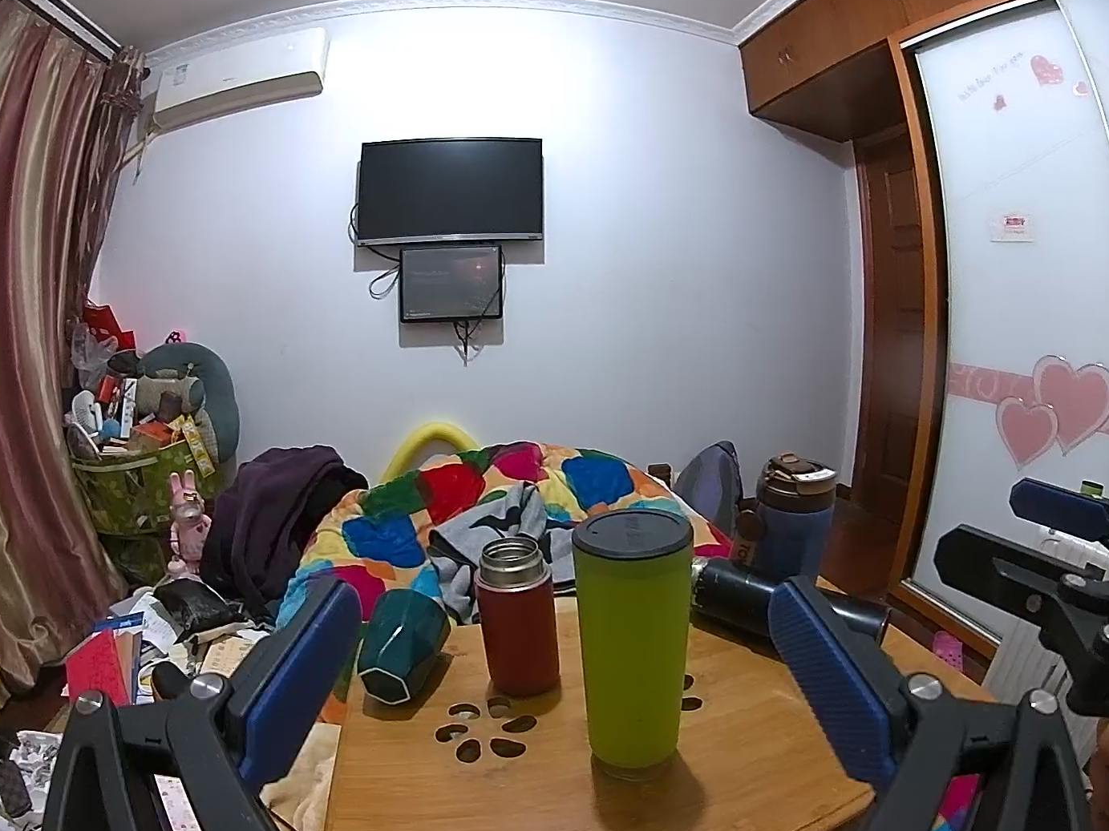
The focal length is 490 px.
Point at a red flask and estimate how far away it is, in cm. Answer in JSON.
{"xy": [517, 617], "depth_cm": 35.3}
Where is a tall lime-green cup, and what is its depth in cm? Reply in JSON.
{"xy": [631, 647], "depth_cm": 24.7}
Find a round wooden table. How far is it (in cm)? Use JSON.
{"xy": [487, 828], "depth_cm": 23.7}
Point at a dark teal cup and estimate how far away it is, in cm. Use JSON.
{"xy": [403, 647], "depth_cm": 36.1}
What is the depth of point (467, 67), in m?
1.651
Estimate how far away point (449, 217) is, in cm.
175.3
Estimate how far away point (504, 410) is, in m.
2.045
